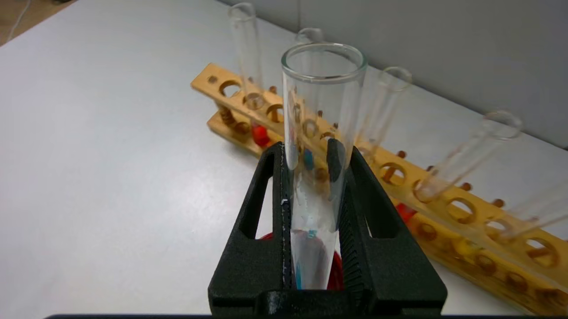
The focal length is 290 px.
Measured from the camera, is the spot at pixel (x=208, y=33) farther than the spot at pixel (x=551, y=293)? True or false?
True
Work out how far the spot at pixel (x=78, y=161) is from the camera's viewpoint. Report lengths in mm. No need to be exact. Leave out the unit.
355
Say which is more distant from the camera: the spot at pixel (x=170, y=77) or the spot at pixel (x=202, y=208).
spot at pixel (x=170, y=77)
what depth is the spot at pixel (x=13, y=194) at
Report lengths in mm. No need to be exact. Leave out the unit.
332
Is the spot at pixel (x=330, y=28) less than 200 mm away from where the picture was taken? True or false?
False
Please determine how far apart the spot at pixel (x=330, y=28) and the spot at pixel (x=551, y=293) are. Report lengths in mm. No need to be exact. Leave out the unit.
397
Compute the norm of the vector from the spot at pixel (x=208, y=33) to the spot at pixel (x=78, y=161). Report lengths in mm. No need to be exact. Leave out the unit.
273
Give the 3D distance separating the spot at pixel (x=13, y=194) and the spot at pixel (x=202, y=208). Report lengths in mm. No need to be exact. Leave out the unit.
222
